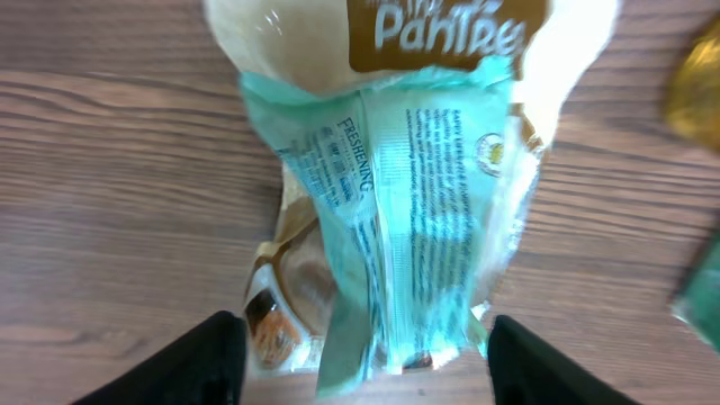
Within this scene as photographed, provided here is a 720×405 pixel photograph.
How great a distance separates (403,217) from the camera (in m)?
0.10

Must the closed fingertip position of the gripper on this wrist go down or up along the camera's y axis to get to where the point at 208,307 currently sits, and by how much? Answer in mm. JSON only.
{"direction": "down", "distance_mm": 30}

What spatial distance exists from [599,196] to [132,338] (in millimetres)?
287

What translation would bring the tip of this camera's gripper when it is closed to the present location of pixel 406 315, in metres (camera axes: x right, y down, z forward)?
(0.015, 0.001, 0.017)

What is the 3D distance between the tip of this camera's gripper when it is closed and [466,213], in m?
0.04

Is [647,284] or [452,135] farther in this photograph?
[647,284]

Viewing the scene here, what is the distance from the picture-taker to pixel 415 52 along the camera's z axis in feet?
0.39

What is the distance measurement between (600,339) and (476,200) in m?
0.18

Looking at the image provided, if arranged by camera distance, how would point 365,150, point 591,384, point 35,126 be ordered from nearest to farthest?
point 591,384
point 365,150
point 35,126

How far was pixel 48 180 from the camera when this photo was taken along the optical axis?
188mm

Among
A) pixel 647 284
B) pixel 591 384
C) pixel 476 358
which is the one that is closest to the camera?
pixel 591 384

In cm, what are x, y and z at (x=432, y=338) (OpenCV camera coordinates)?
(2.3, 4.3, 11.7)

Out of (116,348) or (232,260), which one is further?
(116,348)

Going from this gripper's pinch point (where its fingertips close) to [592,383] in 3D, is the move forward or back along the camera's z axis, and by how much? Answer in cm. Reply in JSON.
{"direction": "back", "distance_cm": 3.4}

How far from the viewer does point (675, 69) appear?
0.15m

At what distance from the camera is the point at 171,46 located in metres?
0.16

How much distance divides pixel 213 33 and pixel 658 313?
0.907 feet

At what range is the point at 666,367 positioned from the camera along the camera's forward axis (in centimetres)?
22.6

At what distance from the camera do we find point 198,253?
204mm

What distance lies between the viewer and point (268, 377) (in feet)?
0.81

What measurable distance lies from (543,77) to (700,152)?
93 mm

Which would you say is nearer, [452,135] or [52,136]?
[452,135]

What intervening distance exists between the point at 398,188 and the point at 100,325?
9.28 inches

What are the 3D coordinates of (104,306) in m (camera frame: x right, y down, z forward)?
(-0.160, 0.064, 0.225)

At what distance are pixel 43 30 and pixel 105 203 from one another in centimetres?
8.2

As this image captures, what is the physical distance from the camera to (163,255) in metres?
0.21

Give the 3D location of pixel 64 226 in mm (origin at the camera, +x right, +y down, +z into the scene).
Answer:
(-164, 13, 200)
